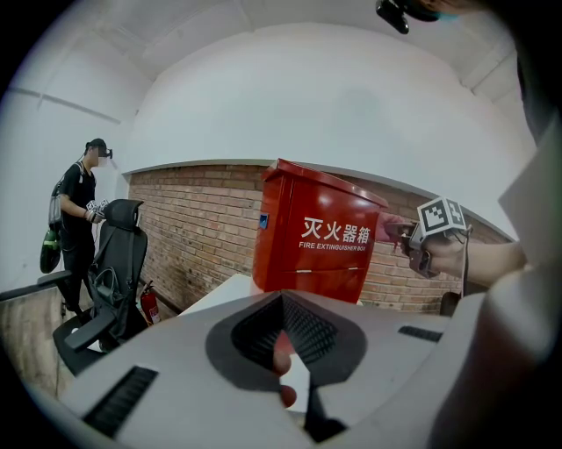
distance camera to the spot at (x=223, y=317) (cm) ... 7
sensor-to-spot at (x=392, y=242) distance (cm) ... 31
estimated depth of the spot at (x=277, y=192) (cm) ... 26
